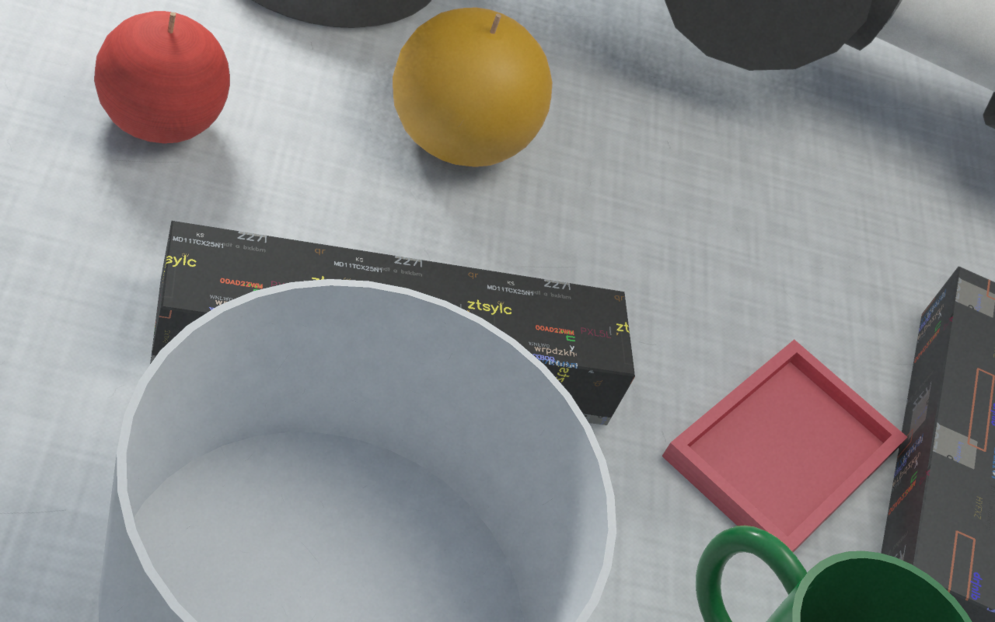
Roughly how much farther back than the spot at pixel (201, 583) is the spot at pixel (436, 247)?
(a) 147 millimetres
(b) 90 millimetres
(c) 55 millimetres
a
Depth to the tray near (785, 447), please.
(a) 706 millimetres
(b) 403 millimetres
a
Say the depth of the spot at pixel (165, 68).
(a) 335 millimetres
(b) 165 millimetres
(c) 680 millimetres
c
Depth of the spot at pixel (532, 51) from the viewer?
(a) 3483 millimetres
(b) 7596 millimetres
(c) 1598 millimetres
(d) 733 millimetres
d
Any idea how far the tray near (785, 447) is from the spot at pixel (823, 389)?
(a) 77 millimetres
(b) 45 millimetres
b
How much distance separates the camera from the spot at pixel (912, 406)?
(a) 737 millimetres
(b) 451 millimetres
a
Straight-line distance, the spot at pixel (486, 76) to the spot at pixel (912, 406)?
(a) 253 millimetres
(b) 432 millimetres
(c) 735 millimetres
a
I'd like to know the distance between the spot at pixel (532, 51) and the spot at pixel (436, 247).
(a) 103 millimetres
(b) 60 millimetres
a
